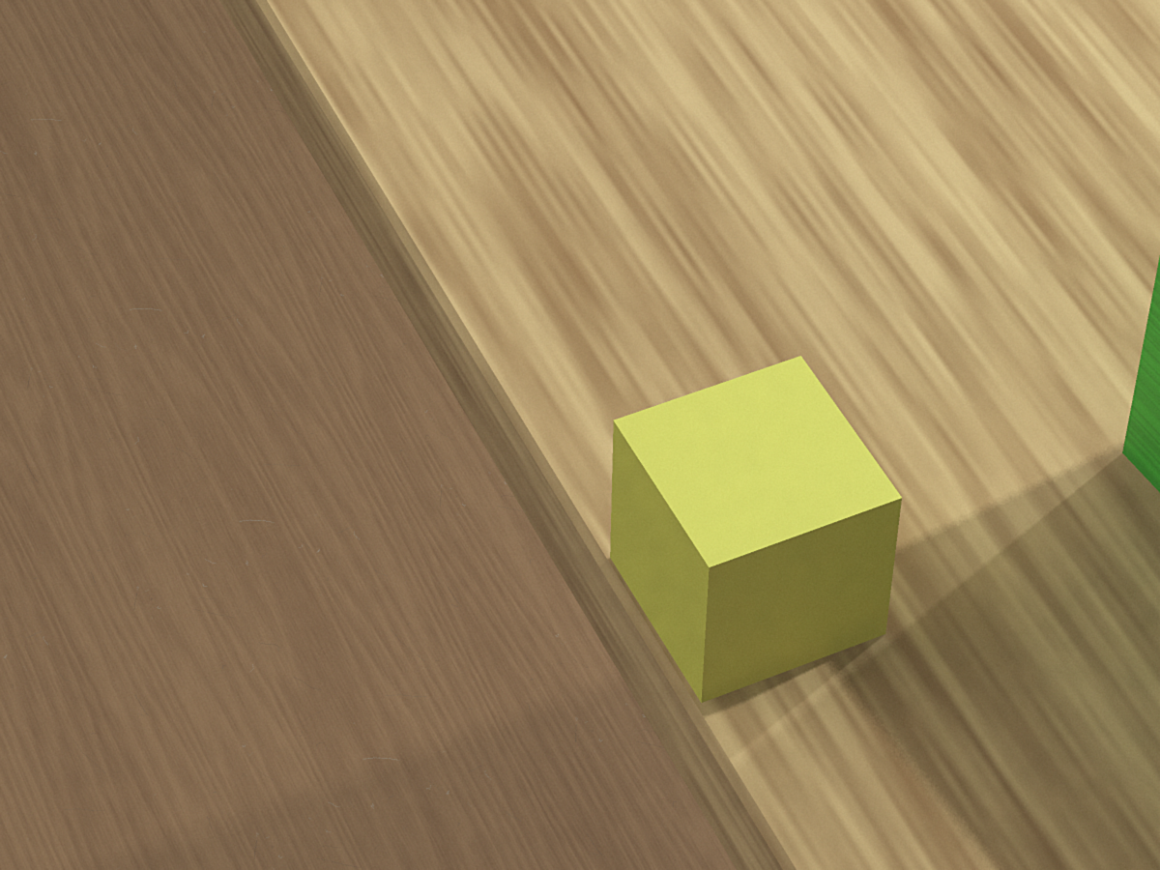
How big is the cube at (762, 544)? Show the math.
True span ≈ 6.7 cm
Endpoints: (704, 389), (806, 662)
Apparent span = √((806 - 704)² + (662 - 389)²) = 291 px
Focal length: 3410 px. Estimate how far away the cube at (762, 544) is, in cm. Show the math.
Depth = focal length · true span / apparent span = 3410 · 6.7 / 291 = 78.5 cm
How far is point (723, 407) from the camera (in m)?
0.77
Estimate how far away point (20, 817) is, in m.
1.83
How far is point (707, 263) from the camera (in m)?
0.87
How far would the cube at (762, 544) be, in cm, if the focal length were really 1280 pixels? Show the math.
Depth = focal length · true span / apparent span = 1280 · 6.7 / 291 = 29.5 cm
